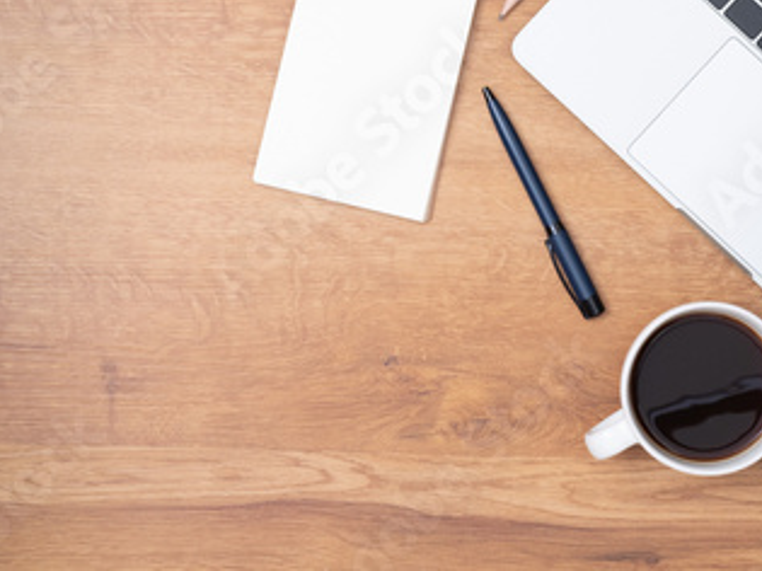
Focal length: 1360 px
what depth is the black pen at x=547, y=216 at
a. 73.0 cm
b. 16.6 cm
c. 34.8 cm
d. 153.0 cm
a. 73.0 cm
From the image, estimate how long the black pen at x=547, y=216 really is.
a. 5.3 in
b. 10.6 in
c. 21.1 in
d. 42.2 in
a. 5.3 in
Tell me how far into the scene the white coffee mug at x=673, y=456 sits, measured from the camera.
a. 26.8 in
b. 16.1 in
a. 26.8 in
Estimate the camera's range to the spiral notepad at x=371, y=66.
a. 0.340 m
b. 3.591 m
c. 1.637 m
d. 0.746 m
d. 0.746 m
